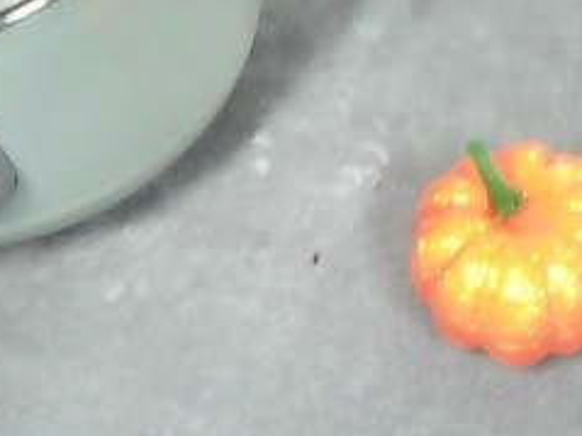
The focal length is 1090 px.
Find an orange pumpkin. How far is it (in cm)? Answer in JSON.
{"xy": [527, 261], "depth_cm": 38.1}
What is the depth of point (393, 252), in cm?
45.1
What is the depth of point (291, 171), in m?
0.481
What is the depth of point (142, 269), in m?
0.467
